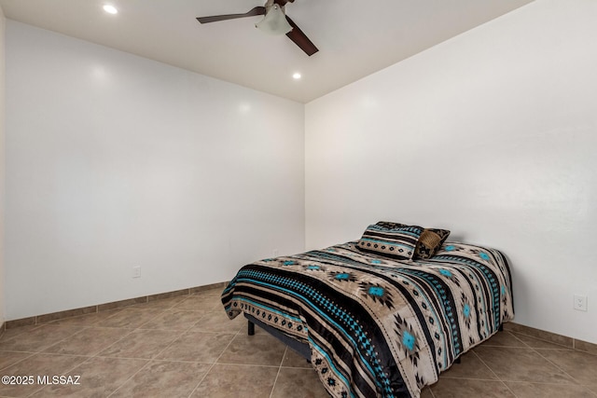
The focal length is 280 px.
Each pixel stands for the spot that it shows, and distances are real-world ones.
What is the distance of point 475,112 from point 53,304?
4.36 metres

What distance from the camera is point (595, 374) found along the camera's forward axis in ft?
5.91

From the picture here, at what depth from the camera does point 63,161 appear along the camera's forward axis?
8.86ft

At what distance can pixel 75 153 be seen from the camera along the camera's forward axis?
9.02 feet

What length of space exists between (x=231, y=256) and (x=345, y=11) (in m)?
3.05

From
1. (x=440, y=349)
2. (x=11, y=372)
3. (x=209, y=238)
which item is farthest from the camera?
(x=209, y=238)

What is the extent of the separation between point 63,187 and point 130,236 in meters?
0.75

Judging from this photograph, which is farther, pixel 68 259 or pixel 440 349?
pixel 68 259

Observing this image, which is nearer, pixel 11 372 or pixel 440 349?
pixel 440 349

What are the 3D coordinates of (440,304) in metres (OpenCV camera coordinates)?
(0.84, 0.62, 1.66)

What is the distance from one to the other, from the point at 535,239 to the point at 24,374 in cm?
383

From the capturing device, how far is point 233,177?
383 cm

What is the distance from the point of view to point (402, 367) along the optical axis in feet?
4.28

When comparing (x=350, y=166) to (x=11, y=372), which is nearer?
(x=11, y=372)

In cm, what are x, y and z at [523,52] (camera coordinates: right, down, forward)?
(188, -122, 233)

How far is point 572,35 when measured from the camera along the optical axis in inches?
83.1

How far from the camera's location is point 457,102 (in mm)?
2754

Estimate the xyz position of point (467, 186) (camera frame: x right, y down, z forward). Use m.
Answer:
(1.62, -0.12, 2.68)

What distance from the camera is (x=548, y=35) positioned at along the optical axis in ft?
7.27

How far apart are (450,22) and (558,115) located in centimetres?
119

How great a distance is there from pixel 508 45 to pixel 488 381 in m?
2.63

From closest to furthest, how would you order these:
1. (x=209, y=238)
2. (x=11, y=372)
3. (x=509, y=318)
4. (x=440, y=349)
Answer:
1. (x=440, y=349)
2. (x=11, y=372)
3. (x=509, y=318)
4. (x=209, y=238)

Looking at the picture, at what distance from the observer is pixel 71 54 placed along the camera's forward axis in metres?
2.74
